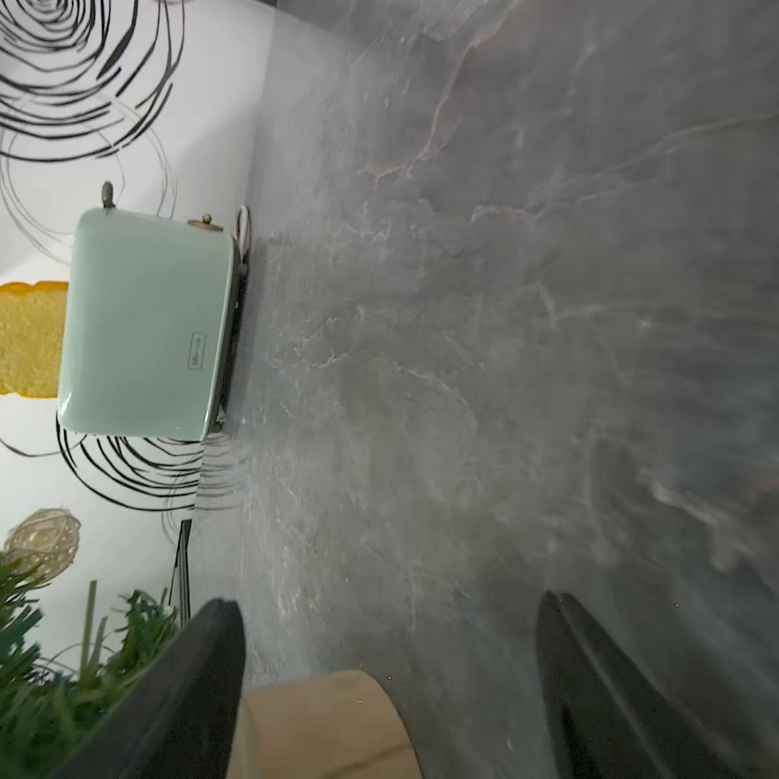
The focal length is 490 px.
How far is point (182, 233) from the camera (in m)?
0.511
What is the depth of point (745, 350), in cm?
8.4
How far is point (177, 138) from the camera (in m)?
0.628
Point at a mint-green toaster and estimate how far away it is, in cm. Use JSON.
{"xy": [152, 283], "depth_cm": 49.0}
